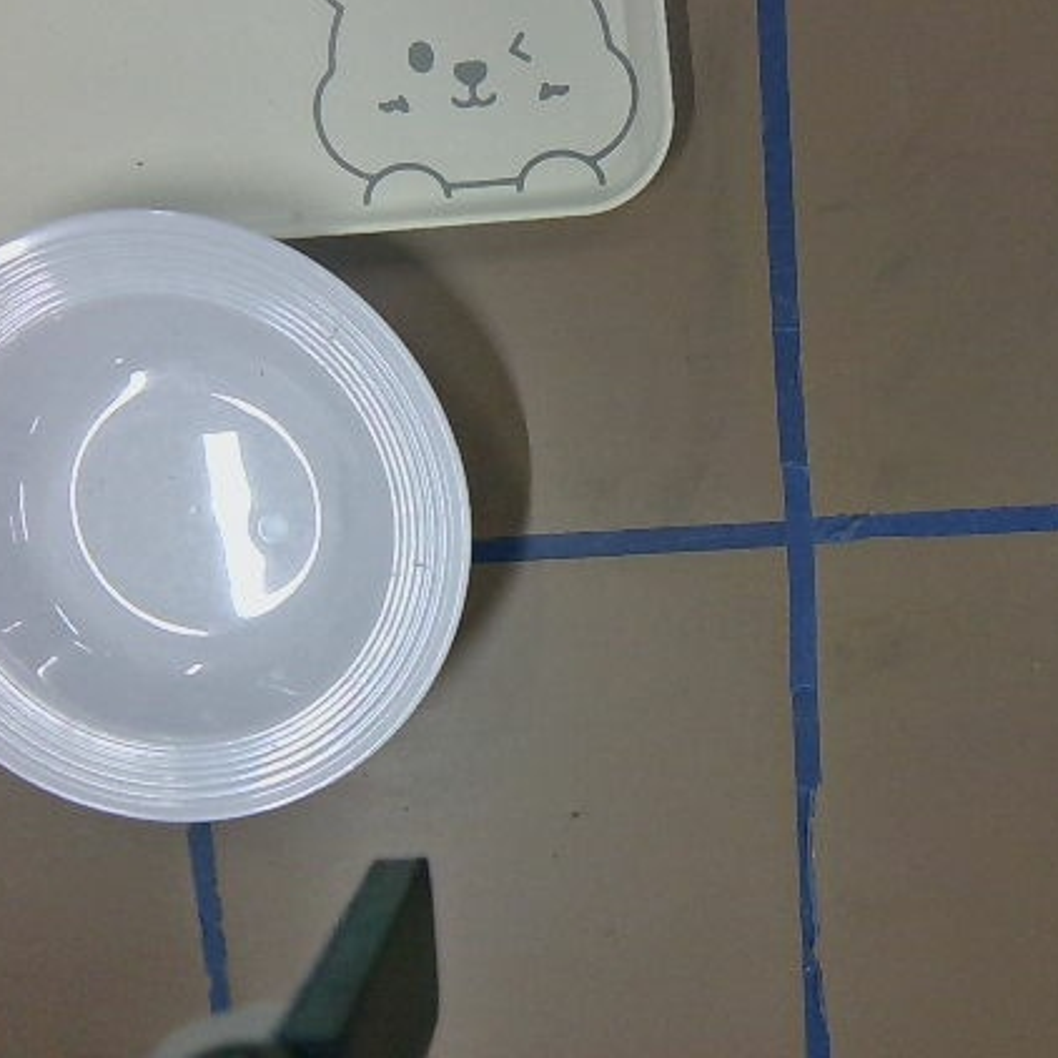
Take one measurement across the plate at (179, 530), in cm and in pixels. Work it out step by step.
Physical size ~ 22.1 cm
Edges: (179, 214), (179, 818)
Size in pixels = 818 - 214 = 604 px
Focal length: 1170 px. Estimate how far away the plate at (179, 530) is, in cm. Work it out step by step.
Depth = focal length * physical size / size in pixels = 1170 * 22.1 / 604 = 42.8 cm
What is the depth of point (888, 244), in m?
0.42
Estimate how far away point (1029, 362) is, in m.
0.43
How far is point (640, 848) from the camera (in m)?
0.47
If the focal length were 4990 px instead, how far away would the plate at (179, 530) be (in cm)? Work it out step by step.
Depth = focal length * physical size / size in pixels = 4990 * 22.1 / 604 = 182.6 cm
